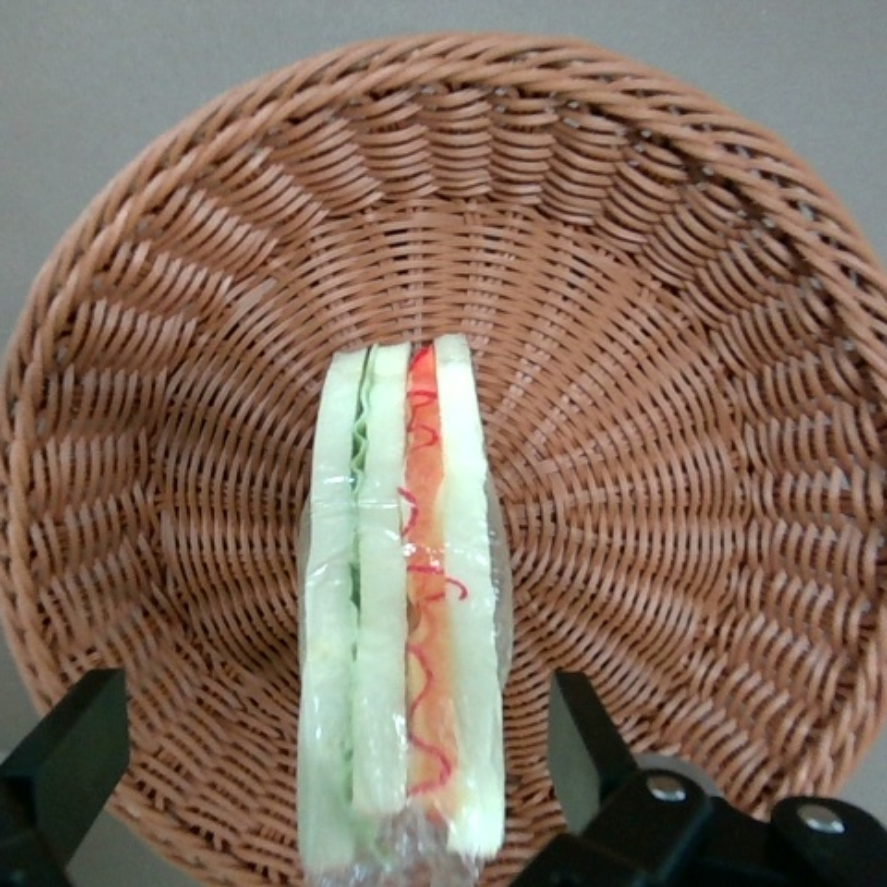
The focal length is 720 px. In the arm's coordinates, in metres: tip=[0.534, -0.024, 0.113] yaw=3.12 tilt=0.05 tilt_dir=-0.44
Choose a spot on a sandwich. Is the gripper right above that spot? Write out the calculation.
Sandwich: pixel (401, 612)
Spot straight below the gripper: (349, 657)
Error right in the image ≈ 0.013 m
Error up in the image ≈ 0.008 m
Image right, in the arm's axes = (cos(yaw), sin(yaw)) = (cos(3.12), sin(3.12)) = (-1.000, 0.022)
Image up, in the arm's axes = (-sin(yaw), cos(yaw)) = (-0.022, -1.000)
Move = error right · image right + error up · image up = 0.013 · (-1.000, 0.022) + 0.008 · (-0.022, -1.000) = (-0.013, -0.008) m
Goal = tip + move = (0.534, -0.024) + (-0.013, -0.008) = (0.521, -0.032) m
Distance to move = √((-0.013)² + (-0.008)²) = 0.015 m
Lined up (within 0.02 m)? 0.015 < 0.02, so yes
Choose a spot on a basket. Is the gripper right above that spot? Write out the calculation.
Basket: pixel (152, 444)
Spot straight below the gripper: (349, 657)
Error right in the image ≈ -0.083 m
Error up in the image ≈ 0.041 m
Image right, in the arm's axes = (cos(yaw), sin(yaw)) = (cos(3.12), sin(3.12)) = (-1.000, 0.022)
Image up, in the arm's axes = (-sin(yaw), cos(yaw)) = (-0.022, -1.000)
Move = error right · image right + error up · image up = -0.083 · (-1.000, 0.022) + 0.041 · (-0.022, -1.000) = (0.082, -0.043) m
Goal = tip + move = (0.534, -0.024) + (0.082, -0.043) = (0.616, -0.067) m
Distance to move = √(0.082² + (-0.043)²) = 0.093 m
Lined up (within 0.02 m)? 0.093 ≥ 0.02, so no
